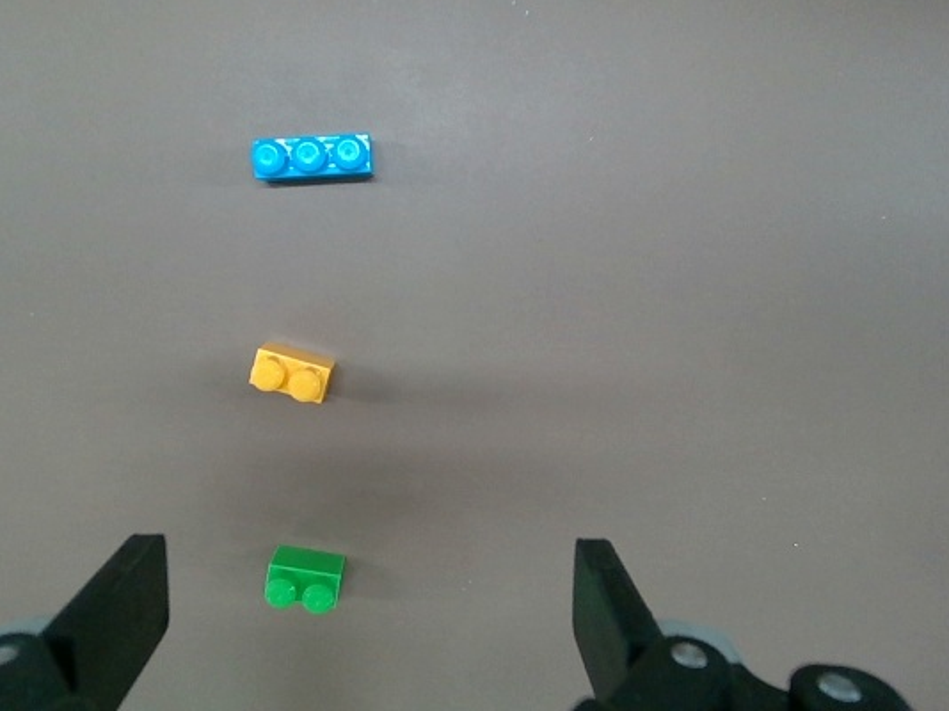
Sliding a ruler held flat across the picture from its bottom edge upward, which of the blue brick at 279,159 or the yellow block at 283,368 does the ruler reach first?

The yellow block

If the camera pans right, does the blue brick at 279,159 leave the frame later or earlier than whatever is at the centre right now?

Earlier

